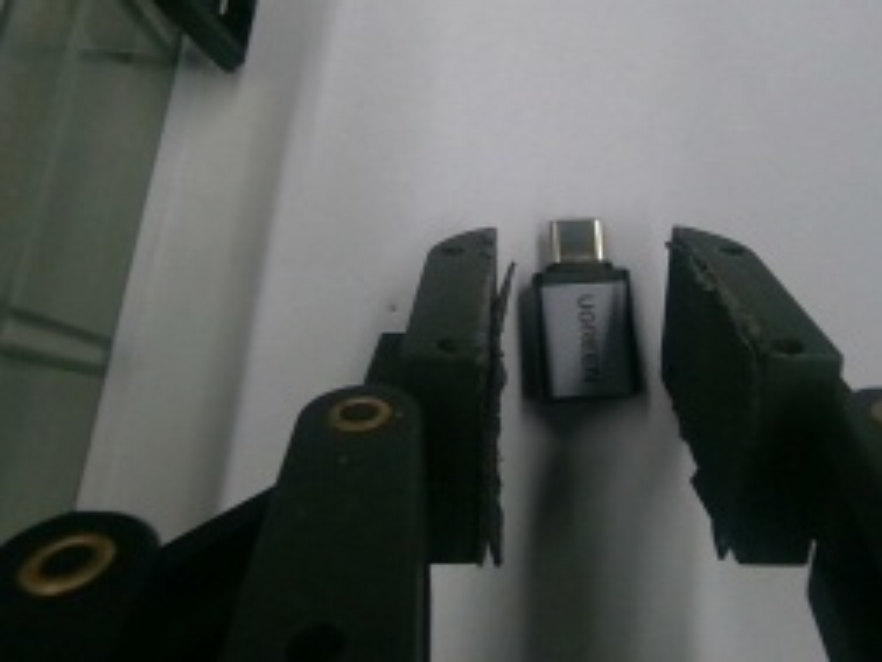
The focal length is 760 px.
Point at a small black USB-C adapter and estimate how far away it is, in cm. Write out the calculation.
Pixel: (582, 355)
Edge pixels: (570, 224), (587, 398)
Span in pixels = √((587 − 570)² + (398 − 224)²) = 175 px
True span ≈ 2.7 cm
Depth = focal length × true span ÷ span in pixels = 760 × 2.7 ÷ 175 = 11.7 cm
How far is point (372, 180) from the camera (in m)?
0.12
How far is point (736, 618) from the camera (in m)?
0.11
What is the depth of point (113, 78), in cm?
9.9
